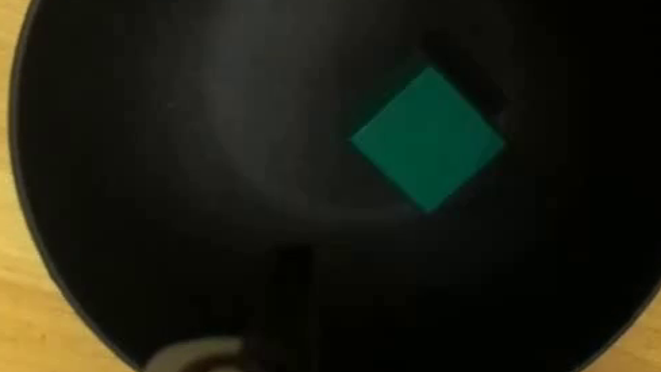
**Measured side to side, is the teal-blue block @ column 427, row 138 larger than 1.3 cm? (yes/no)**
Yes

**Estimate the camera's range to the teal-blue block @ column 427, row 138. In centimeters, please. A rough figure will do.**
Roughly 28 cm from the viewpoint.

